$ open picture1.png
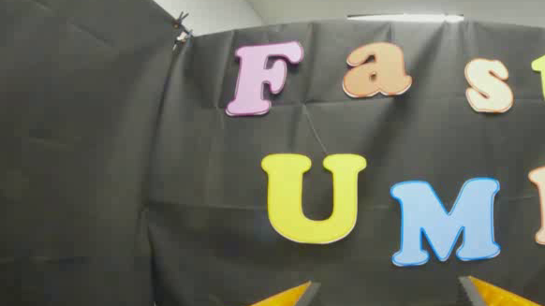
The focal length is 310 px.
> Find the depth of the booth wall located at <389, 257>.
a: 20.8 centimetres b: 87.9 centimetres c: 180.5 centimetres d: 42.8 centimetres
b
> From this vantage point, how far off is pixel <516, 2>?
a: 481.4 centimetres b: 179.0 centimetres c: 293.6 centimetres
b
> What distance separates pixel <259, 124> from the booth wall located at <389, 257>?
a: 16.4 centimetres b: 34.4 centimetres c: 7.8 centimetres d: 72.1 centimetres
d
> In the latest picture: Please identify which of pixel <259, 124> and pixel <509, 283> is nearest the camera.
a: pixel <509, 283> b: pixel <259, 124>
a
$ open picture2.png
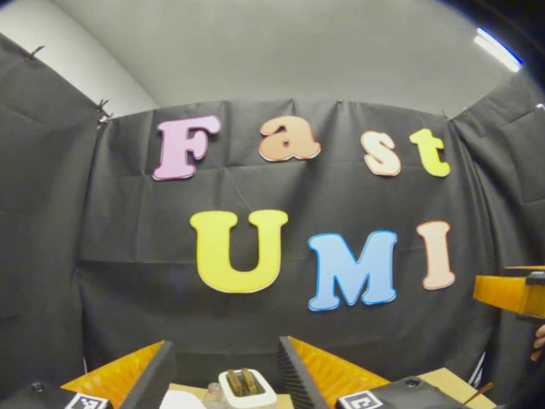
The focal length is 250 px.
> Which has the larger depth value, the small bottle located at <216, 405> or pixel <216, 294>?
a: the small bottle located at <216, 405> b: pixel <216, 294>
b
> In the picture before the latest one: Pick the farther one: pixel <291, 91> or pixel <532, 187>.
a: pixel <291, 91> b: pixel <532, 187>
a
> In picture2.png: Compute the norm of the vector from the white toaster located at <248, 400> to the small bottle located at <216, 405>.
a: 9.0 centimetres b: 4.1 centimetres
a
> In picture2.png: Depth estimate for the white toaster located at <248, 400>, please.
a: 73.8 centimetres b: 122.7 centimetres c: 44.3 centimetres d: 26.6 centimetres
c
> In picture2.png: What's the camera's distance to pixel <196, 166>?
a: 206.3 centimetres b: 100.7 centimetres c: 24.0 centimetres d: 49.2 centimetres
b
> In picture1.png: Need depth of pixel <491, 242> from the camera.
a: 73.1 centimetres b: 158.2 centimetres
a
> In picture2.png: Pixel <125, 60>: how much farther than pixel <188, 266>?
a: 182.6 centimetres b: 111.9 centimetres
b
